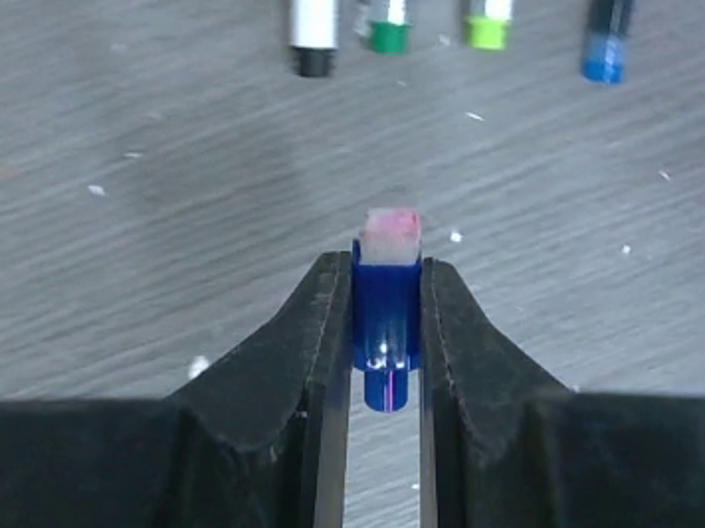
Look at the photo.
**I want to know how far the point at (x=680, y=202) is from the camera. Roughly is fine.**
I'd say 213 mm.

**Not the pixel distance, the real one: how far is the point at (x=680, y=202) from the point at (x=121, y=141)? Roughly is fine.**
Roughly 152 mm in a straight line.

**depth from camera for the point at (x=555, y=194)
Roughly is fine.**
About 210 mm.

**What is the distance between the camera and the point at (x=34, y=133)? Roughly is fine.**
196 mm from the camera.

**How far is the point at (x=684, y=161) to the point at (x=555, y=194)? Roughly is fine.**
~38 mm

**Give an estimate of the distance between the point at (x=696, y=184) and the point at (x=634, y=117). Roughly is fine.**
My estimate is 27 mm.

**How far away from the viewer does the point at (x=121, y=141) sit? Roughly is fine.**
That's 198 mm.

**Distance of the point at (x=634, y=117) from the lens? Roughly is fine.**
Depth: 204 mm.

